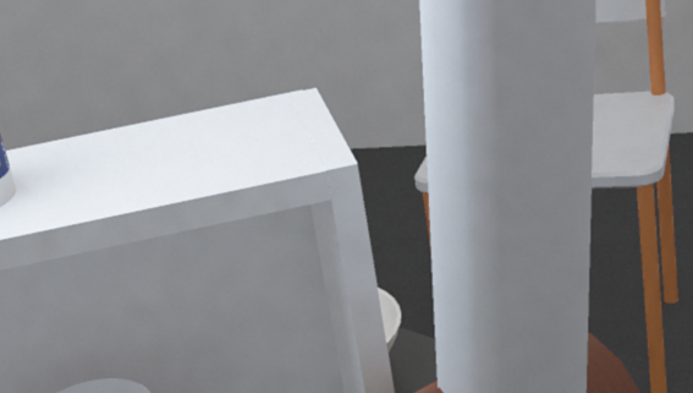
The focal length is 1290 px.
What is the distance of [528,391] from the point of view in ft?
2.17

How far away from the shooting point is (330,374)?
92.2 centimetres

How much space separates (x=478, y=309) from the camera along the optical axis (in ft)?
2.11

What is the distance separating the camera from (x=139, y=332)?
0.89m

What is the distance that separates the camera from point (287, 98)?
83.7cm

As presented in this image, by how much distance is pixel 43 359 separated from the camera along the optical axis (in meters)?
0.88

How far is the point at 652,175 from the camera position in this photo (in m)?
2.20

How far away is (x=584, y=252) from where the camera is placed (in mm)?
646

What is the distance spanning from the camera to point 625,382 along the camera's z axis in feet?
2.34
